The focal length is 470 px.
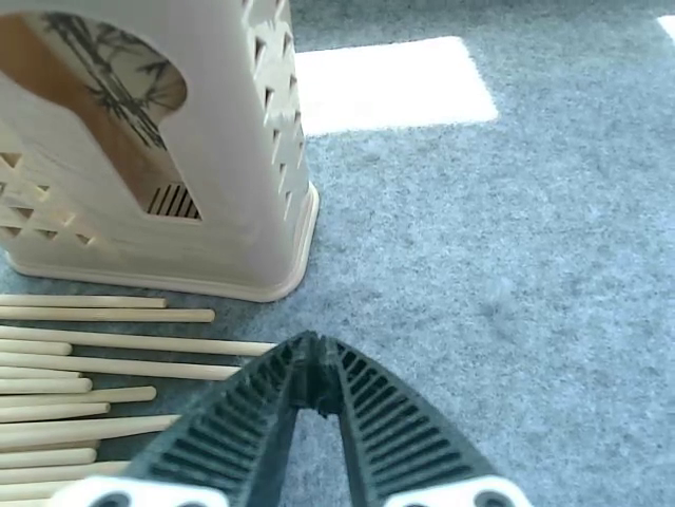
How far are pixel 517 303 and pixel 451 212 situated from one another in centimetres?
5.6

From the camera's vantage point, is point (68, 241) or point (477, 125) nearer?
point (68, 241)

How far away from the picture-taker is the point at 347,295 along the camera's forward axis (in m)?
0.21

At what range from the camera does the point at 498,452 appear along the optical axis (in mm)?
179

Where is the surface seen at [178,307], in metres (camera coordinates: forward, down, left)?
(0.213, 0.024, 0.076)

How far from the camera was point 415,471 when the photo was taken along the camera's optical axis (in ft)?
0.27

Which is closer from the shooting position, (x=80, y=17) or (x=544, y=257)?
(x=80, y=17)

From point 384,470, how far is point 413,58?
0.28 metres

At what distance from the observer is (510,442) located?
0.592 ft

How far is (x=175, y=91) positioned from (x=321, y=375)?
0.08m

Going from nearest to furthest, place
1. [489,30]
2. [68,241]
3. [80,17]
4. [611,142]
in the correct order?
[80,17], [68,241], [611,142], [489,30]

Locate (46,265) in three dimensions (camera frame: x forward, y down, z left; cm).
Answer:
(21.7, 0.5, 13.8)

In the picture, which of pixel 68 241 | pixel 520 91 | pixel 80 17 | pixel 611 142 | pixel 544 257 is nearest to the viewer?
pixel 80 17

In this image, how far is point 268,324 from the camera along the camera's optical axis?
20.7cm

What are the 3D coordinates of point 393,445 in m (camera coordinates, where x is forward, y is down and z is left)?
(0.087, 0.035, -0.008)

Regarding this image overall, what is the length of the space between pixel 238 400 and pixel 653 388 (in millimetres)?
173

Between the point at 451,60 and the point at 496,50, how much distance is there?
31mm

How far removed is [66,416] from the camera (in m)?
0.19

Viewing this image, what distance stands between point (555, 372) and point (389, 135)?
0.15 meters

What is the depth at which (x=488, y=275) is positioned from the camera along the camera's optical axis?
21.9 centimetres

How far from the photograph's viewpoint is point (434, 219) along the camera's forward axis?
0.776 ft

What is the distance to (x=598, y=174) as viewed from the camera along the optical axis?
0.25 m

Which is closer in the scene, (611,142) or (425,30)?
(611,142)
